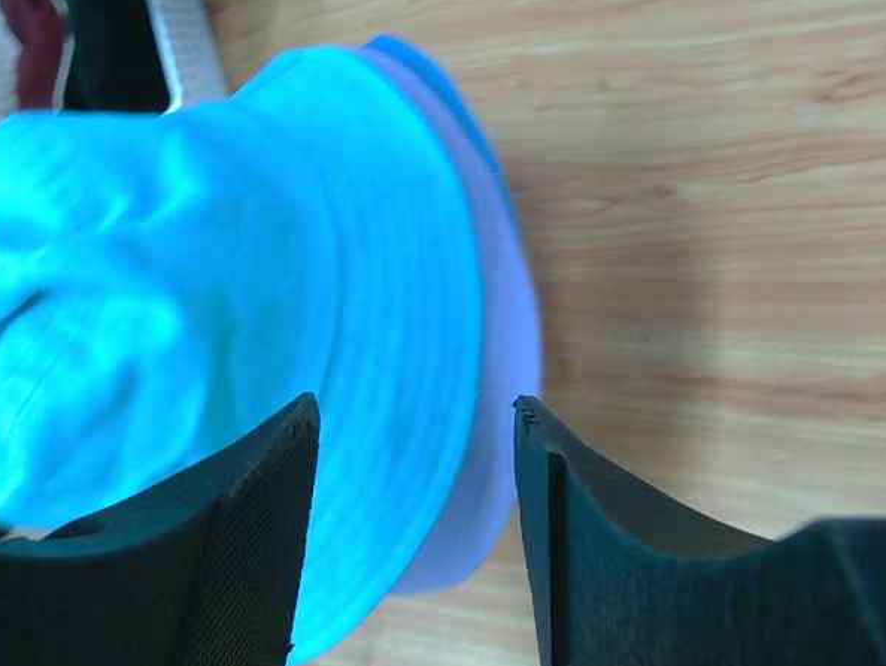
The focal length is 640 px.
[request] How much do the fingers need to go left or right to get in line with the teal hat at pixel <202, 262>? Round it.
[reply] About 0.06 m left, I think.
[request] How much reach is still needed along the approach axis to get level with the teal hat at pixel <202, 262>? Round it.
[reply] That'd be 0.05 m.
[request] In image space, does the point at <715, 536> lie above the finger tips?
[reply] No.
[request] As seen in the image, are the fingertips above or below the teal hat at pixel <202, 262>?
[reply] The fingertips appear below the teal hat at pixel <202, 262> in the image.
